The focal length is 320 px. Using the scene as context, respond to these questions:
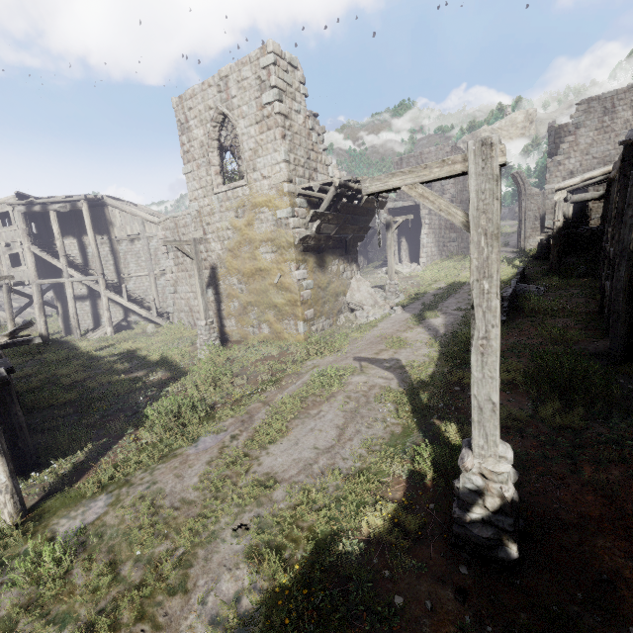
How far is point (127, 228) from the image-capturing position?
2441cm

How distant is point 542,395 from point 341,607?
21.0 ft

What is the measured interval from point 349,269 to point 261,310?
17.8ft

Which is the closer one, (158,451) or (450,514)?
(450,514)

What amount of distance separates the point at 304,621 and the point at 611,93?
3557 cm

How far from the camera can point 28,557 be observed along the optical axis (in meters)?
4.23

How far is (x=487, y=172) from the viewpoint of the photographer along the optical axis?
3.23m

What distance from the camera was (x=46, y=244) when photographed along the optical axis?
2342cm

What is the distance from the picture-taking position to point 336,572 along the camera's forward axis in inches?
156

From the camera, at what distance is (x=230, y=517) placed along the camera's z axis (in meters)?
4.68

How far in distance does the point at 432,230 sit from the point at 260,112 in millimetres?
21816

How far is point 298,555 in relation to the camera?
4156mm

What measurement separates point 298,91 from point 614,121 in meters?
25.9

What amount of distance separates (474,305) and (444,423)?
4.08 m

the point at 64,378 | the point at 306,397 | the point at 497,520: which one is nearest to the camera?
the point at 497,520

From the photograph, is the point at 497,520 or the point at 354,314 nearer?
the point at 497,520

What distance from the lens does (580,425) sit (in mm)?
5961

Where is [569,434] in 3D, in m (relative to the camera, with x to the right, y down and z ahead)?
(4.62, 2.16, 5.79)

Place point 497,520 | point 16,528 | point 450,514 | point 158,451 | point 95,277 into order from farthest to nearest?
point 95,277 > point 158,451 > point 16,528 > point 450,514 > point 497,520

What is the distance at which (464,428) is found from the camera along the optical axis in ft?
21.2

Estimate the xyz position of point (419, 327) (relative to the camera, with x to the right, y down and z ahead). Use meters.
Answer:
(4.17, 0.46, 12.78)

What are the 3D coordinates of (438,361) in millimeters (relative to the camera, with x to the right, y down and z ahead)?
(3715, 1369, 9625)

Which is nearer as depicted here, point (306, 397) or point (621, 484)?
point (621, 484)
